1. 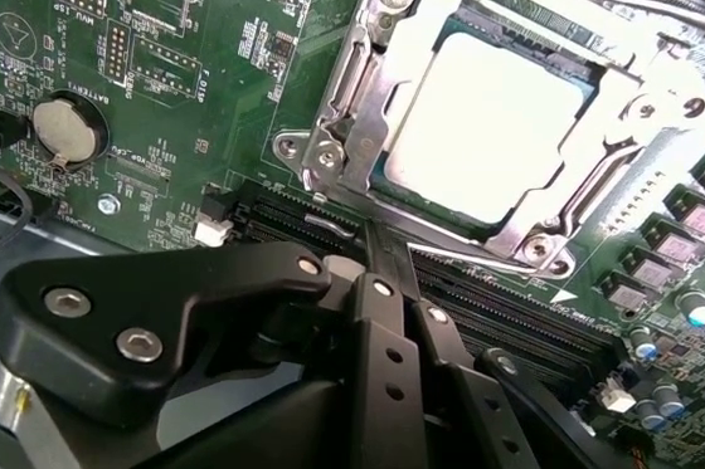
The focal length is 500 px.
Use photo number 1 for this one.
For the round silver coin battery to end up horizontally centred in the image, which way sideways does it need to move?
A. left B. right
B. right
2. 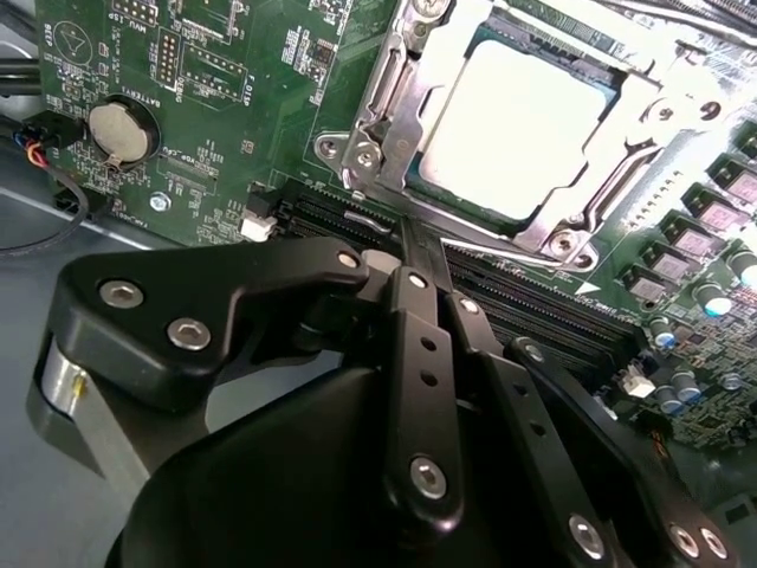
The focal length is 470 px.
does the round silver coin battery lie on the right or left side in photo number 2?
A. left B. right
A. left
